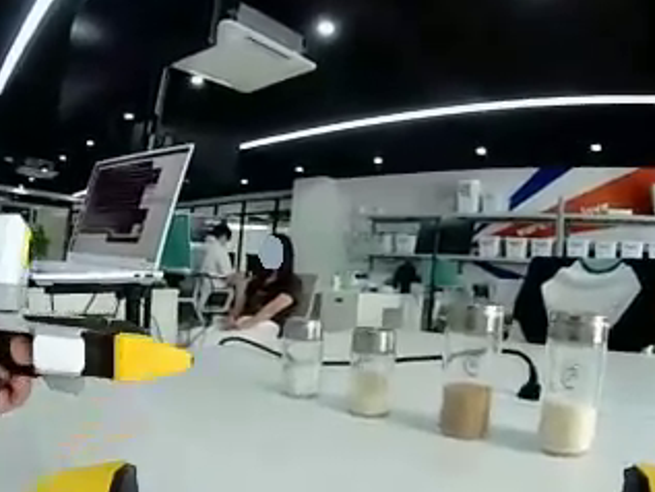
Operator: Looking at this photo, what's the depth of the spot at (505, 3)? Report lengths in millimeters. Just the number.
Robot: 2653
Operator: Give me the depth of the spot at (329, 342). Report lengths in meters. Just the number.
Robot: 0.89
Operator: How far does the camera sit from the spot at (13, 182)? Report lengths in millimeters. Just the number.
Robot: 5334
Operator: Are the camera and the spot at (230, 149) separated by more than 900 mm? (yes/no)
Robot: Yes.
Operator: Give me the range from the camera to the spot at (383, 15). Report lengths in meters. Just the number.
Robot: 3.10
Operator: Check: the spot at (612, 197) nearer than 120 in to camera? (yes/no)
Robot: No.
